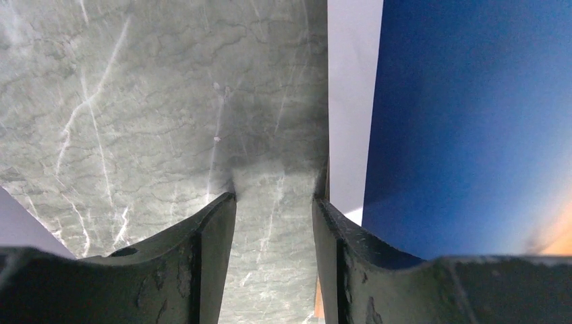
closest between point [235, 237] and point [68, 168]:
point [68, 168]
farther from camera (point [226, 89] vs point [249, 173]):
point [249, 173]
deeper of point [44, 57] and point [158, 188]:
point [158, 188]
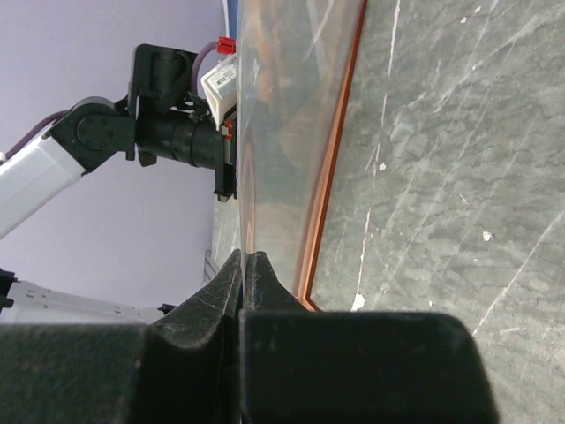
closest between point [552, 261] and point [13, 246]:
point [552, 261]
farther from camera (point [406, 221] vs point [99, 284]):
point [99, 284]
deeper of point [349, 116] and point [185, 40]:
point [185, 40]
